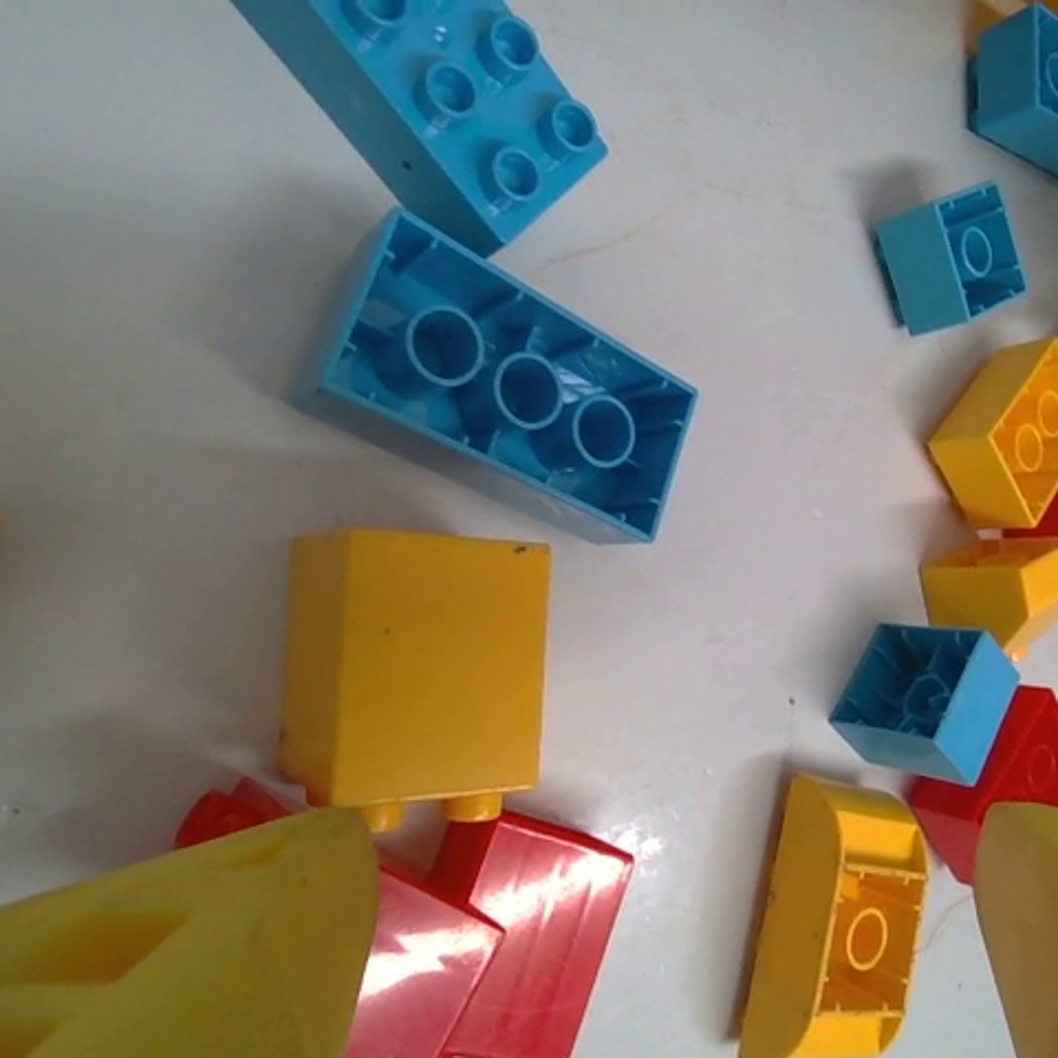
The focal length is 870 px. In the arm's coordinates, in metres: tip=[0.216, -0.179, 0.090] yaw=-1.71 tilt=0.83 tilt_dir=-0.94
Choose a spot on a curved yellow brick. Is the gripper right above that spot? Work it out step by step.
Curved yellow brick: pixel (836, 926)
Where the gripper would land: (488, 784)
Gap right in the image ~ 0.089 m
Gap up in the image ~ -0.045 m
Image right, in the arm's axes = (cos(yaw), sin(yaw)) = (cos(-1.71), sin(-1.71)) = (-0.139, -0.990)
Image up, in the arm's axes = (-sin(yaw), cos(yaw)) = (0.990, -0.139)
Move = gap right * image right + gap up * image up = 0.089 * (-0.139, -0.990) + (-0.045) * (0.990, -0.139) = (-0.057, -0.082) m
Goal = tip + move = (0.216, -0.179) + (-0.057, -0.082) = (0.159, -0.261) m
Distance to move = sqrt((-0.057)**2 + (-0.082)**2) = 0.100 m
Lined up (within 0.02 m)? 0.100 >= 0.02, so no
